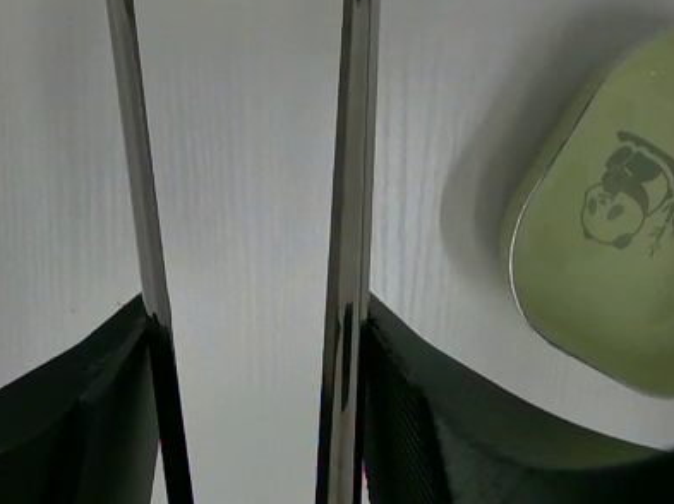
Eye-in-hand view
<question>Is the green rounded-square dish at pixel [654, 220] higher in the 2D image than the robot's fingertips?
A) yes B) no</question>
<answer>A</answer>
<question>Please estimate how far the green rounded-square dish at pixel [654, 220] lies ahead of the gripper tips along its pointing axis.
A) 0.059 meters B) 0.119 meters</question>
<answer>B</answer>
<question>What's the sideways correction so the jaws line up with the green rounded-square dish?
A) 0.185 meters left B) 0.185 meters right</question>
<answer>B</answer>
